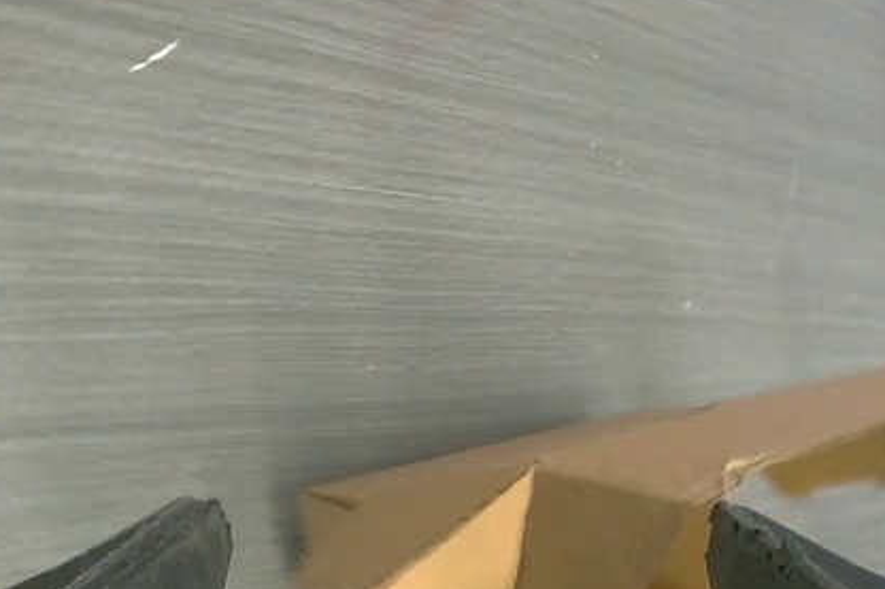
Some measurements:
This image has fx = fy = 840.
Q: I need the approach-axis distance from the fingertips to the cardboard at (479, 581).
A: About 9.7 centimetres along the axis.
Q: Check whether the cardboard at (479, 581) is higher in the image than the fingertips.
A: No.
